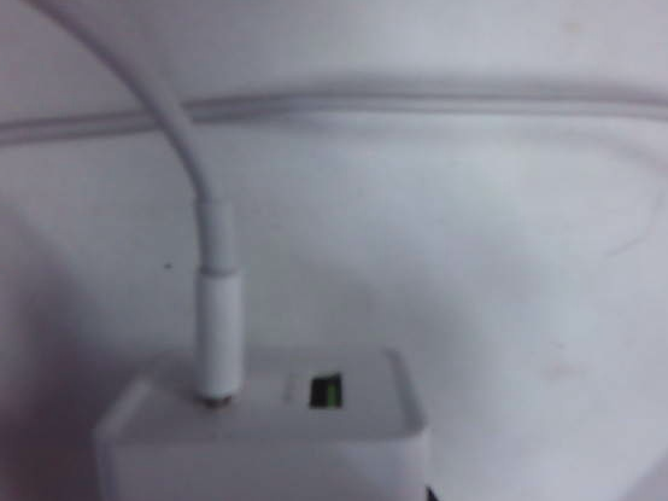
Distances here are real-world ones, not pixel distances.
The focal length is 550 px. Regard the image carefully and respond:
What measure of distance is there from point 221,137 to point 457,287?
0.06 meters

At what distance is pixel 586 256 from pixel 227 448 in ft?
0.30

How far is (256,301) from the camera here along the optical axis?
11.8 cm

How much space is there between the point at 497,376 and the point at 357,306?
0.04m

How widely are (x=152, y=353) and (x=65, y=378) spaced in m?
0.02

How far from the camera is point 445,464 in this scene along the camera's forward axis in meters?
0.13

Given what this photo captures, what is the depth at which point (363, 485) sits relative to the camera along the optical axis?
72mm

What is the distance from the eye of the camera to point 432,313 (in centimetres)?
12.2

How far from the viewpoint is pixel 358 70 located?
11.5 centimetres

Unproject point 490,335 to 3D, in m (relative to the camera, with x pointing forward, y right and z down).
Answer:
(0.124, 0.036, 0.019)

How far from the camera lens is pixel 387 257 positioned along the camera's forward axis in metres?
0.12

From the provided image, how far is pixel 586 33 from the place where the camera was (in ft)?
0.39

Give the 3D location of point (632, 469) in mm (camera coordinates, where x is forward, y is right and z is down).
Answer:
(131, 72, 53)

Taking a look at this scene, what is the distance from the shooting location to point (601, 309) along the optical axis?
126mm

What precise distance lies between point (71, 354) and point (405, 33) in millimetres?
97

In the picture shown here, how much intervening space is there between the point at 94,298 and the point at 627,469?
129 mm

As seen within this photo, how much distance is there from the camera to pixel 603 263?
0.12 metres

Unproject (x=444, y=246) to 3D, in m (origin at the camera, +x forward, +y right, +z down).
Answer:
(0.121, 0.024, -0.001)
